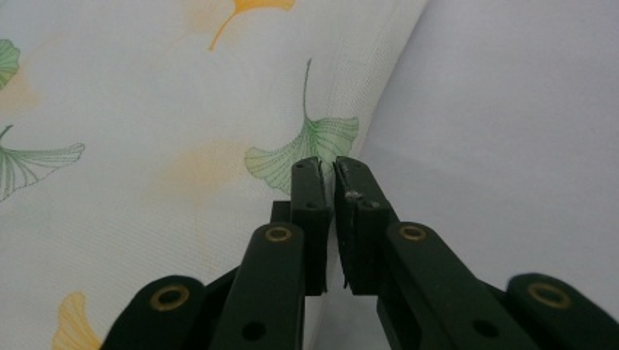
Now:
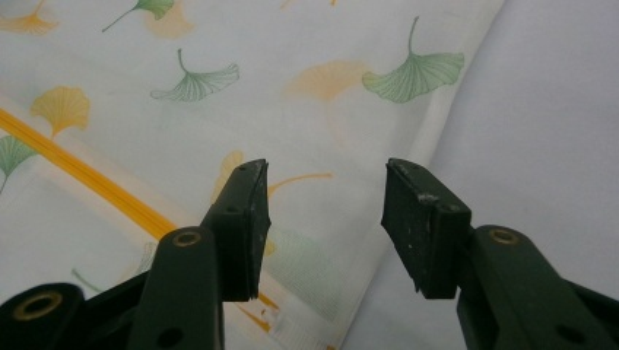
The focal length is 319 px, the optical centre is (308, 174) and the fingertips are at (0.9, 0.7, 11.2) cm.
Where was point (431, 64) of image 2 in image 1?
[326, 137]
